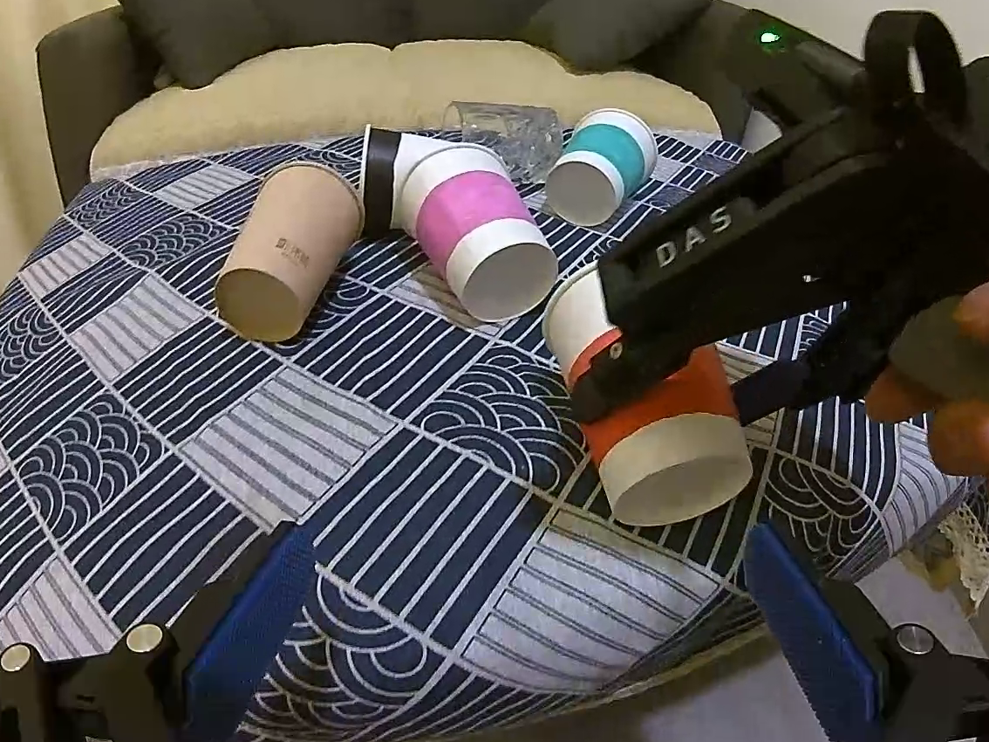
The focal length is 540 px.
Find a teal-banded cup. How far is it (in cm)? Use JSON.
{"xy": [605, 164], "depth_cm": 35.2}
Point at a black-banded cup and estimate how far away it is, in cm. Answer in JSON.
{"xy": [383, 173], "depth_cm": 30.3}
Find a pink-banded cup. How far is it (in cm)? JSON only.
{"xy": [479, 230], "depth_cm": 25.9}
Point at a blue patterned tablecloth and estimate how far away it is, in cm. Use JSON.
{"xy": [269, 422], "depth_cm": 22.0}
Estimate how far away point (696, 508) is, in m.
0.187
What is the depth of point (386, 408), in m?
0.235
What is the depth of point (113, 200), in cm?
37.3
